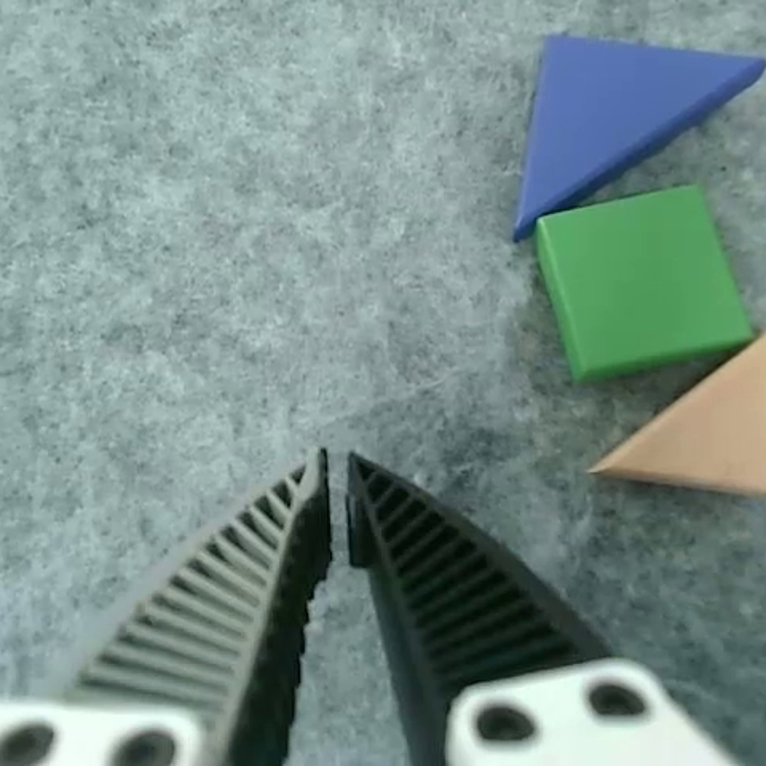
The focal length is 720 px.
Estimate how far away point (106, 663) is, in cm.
8.4
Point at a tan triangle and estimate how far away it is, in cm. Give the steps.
Location: (710, 439)
Endpoints: (681, 397), (756, 495)
Size in the image = sqrt((756 - 681)**2 + (495 - 397)**2) = 123 px
True size ~ 2.3 cm
Depth = focal length * true size / size in the image = 720 * 2.3 / 123 = 13.5 cm
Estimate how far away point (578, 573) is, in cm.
14.4
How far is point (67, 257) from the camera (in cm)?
16.4
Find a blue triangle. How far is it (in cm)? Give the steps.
Location: (616, 114)
Endpoints: (566, 35), (645, 157)
Size in the image = sqrt((645 - 566)**2 + (157 - 35)**2) = 145 px
True size ~ 3.3 cm
Depth = focal length * true size / size in the image = 720 * 3.3 / 145 = 16.4 cm
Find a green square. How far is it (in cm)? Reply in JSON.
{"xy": [640, 280], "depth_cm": 14.6}
